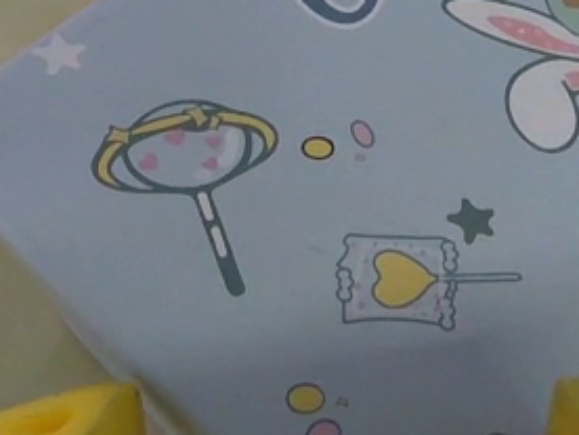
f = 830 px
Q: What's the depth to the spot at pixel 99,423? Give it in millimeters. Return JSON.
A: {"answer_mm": 84}
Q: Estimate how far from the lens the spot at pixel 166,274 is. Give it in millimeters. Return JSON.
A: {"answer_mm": 100}
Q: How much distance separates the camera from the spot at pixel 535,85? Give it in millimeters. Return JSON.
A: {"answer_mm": 114}
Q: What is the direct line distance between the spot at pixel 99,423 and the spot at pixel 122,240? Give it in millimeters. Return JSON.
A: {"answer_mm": 24}
